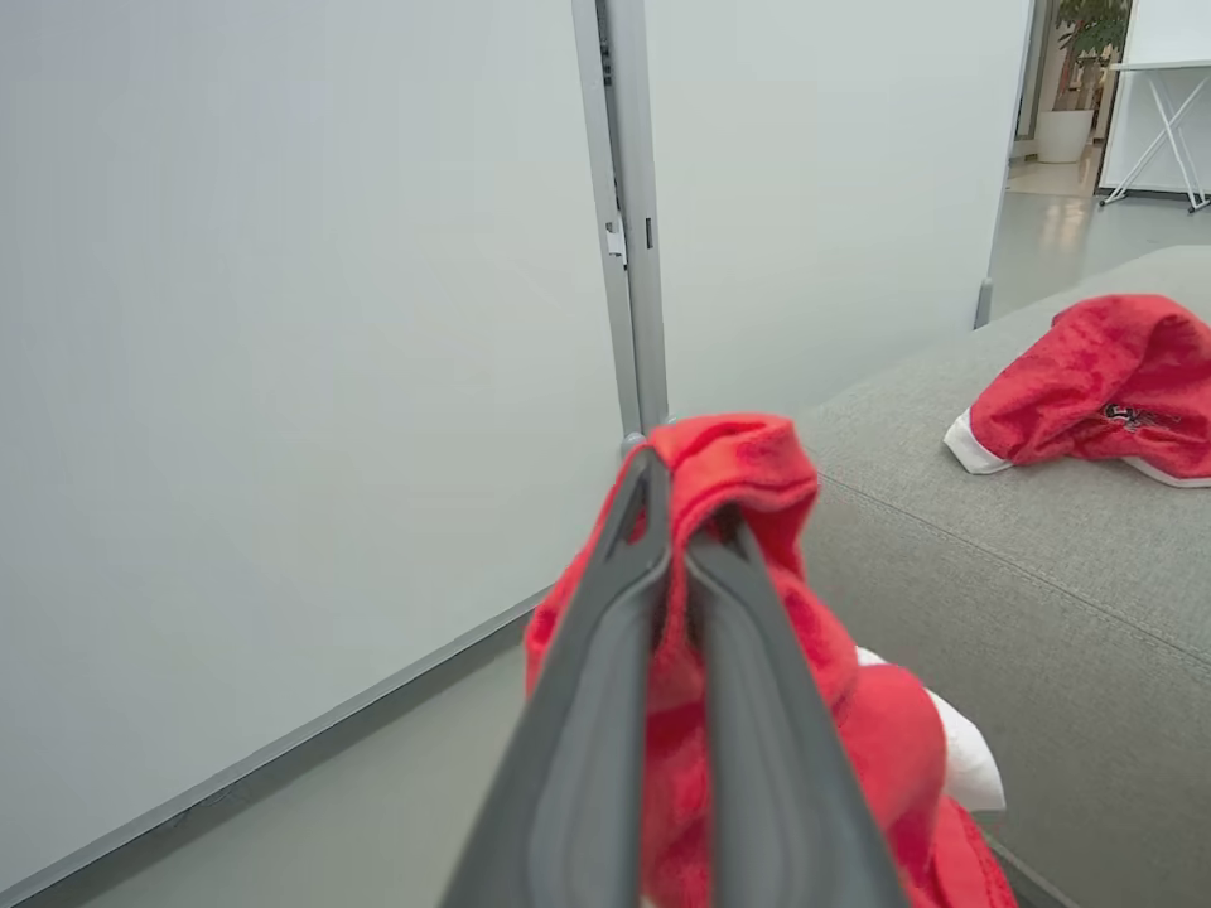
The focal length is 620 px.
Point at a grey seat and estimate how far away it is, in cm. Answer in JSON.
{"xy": [1191, 641], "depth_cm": 33.4}
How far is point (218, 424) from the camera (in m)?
0.490
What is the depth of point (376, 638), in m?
0.643
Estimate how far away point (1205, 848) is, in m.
0.319
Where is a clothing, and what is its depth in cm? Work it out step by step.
Pixel: (1124, 389)
Endpoints: (1115, 458), (1125, 295)
Span in pixels = sqrt((1125 - 1115)**2 + (458 - 295)**2) = 163 px
True span ~ 11.1 cm
Depth = focal length * true span / span in pixels = 620 * 11.1 / 163 = 42.2 cm
